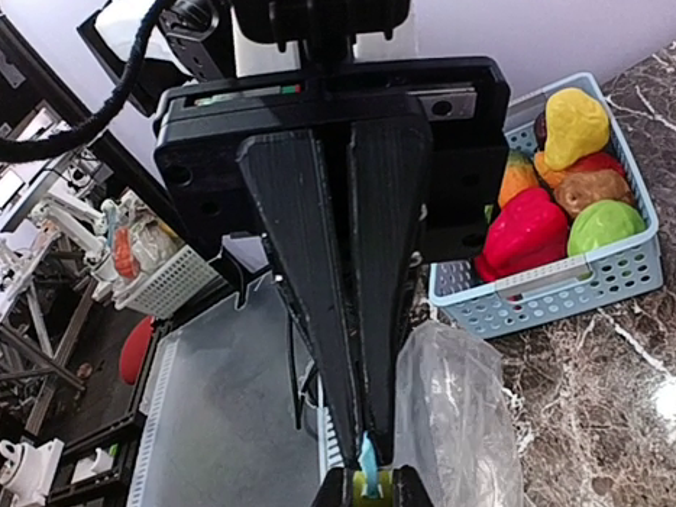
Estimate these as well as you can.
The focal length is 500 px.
true distance the surface at x=569, y=84 to the surface at x=13, y=196	426.8 cm
true distance the surface at x=251, y=461 to the surface at x=87, y=462	46.7 cm
true distance the surface at x=531, y=342 to the surface at x=167, y=21	39.5 cm
the surface at x=559, y=443 depth from viewpoint	34.9 cm
